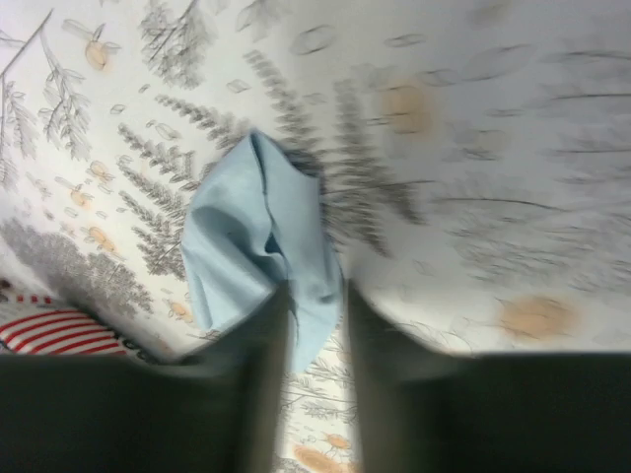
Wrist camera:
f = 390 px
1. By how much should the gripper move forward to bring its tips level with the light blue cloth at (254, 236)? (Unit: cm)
1.7
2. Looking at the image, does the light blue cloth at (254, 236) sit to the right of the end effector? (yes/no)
No
